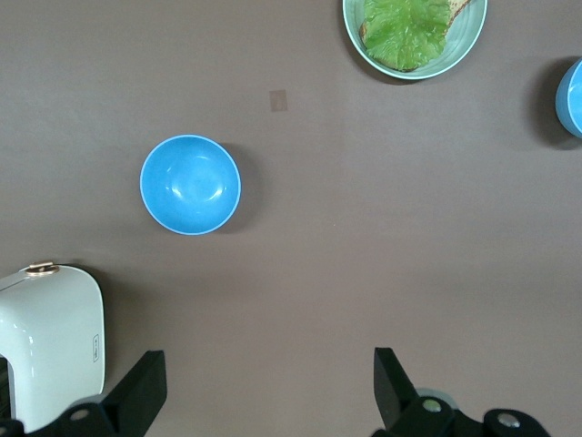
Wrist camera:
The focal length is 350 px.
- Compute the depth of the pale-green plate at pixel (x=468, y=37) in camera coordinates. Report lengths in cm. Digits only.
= 49.1
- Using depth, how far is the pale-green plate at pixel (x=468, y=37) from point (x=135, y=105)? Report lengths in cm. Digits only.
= 48.6
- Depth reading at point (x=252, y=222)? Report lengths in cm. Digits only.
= 54.0
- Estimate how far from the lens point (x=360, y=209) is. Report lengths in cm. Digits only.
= 54.0
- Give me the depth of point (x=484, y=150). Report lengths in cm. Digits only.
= 53.1
